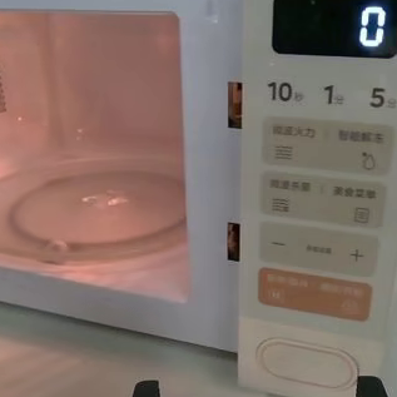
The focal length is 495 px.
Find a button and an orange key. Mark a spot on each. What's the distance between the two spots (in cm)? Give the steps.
Button: pixel (307, 362), depth: about 27.6 cm
Orange key: pixel (317, 295), depth: about 25.5 cm
Difference in the image plane: about 4.1 cm
Depth difference = 27.6 - 25.5 = 2.1 cm
Total distance = sqrt(difference in the image plane^2 + depth difference^2) = sqrt(4.1^2 + 2.1^2) = 4.6 cm
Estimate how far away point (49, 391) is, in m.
0.309
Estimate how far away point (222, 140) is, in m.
0.250
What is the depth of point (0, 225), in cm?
41.7
